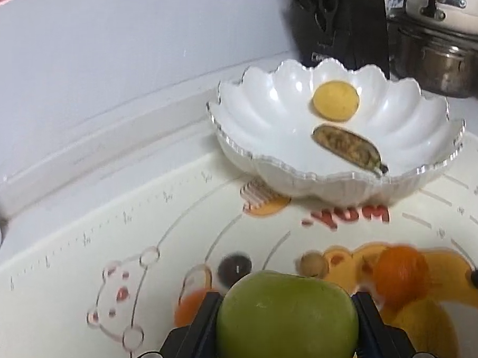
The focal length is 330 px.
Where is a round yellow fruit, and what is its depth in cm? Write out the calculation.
Pixel: (336, 100)
Endpoints: (313, 93), (358, 108)
Span in pixels = √((358 − 313)² + (108 − 93)²) = 47 px
Real span ≈ 6.1 cm
Distance = focal length × real span ÷ span in pixels = 330 × 6.1 ÷ 47 = 42.8 cm
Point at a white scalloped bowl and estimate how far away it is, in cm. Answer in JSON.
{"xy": [418, 122], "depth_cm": 38.8}
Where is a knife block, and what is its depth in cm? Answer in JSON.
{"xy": [344, 11], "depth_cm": 38.8}
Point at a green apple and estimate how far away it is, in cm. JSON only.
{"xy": [288, 339], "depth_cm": 8.5}
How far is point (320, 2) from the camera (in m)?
0.386
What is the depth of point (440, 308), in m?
0.195
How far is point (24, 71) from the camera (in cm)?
24.9
